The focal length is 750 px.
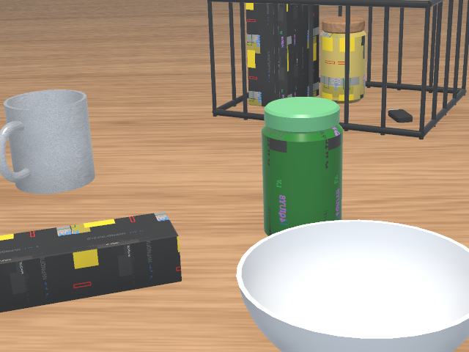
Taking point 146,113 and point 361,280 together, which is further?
point 146,113

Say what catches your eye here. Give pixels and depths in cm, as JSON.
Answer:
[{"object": "plug", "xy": [400, 115], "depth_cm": 93.8}, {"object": "mug", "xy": [47, 141], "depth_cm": 73.1}]

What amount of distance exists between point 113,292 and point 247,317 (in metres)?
0.106

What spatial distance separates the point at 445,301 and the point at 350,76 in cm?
57.5

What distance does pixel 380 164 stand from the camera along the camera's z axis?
79.4 centimetres

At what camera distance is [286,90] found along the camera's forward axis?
3.291 ft

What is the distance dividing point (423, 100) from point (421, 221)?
0.242 m

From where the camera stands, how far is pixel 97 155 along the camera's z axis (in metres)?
0.857

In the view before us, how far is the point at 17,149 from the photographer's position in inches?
29.24

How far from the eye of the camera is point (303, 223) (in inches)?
23.50

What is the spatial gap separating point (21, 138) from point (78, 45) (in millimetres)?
856

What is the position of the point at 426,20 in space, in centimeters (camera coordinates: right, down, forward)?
(21.0, -17.0, 82.3)

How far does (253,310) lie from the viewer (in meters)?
0.427

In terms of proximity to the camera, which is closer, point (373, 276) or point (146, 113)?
point (373, 276)

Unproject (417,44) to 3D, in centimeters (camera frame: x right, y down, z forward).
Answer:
(34.6, -24.9, 141.9)

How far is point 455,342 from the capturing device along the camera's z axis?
406 mm

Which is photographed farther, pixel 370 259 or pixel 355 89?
pixel 355 89

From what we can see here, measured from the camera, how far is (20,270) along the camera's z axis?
0.525m
